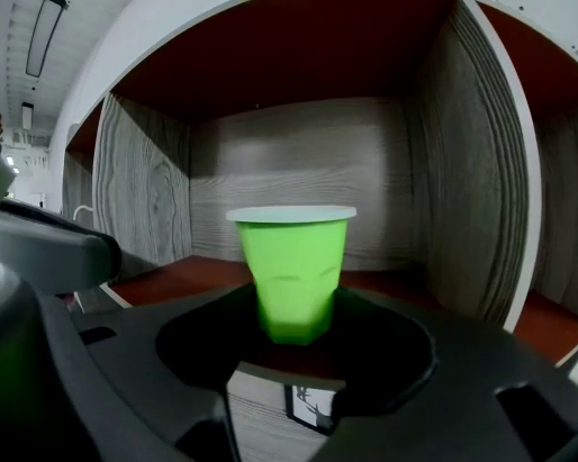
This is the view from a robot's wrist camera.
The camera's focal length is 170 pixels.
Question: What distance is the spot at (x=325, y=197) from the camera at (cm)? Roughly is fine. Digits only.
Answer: 18

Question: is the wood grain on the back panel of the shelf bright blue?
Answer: no, it's grey

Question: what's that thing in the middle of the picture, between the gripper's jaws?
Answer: a green cup with a pale rim

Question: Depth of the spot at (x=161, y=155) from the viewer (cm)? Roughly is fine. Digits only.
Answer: 18

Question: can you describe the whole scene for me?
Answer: a dark gripper is holding a bright green cup in front of an open shelf compartment. the shelf has grey wood-grain panels with reddish-brown surfaces above and below. off to the left you can see part of a bright room with a ceiling light.

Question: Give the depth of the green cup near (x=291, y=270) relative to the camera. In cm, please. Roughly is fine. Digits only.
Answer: 7

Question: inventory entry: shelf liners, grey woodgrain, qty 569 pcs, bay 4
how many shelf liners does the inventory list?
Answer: the inventory lists 569 pcs of shelf liners.

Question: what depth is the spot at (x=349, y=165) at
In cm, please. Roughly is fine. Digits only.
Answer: 17

